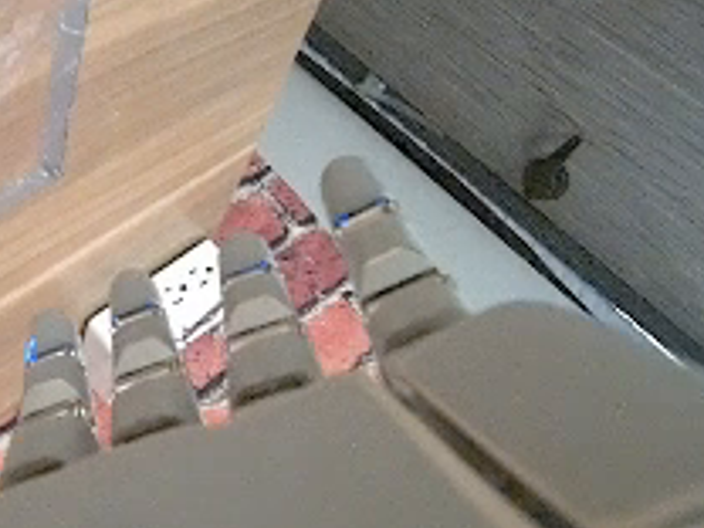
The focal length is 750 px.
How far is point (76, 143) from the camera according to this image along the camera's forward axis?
37.2 centimetres

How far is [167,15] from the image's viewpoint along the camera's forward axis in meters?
0.365

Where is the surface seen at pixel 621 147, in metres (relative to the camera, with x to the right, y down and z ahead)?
(0.474, -0.210, 1.760)

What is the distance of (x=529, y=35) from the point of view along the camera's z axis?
5.709ft

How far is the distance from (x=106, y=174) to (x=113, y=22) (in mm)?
114

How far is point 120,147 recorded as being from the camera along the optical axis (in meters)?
0.415

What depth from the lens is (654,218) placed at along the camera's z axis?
1.795 meters

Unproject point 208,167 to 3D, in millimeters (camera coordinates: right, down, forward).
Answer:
(-101, -64, 543)

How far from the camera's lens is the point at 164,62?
0.394 m

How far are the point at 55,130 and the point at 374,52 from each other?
167.4 cm

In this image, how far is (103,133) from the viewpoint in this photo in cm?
38.9

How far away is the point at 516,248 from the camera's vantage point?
6.443 feet

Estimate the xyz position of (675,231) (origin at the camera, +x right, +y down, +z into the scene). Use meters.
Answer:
(0.568, -0.059, 1.789)

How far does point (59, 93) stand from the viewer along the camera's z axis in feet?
1.087

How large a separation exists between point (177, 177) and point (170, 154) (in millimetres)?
37

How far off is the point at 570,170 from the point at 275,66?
1404mm

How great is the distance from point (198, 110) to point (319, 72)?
5.310ft
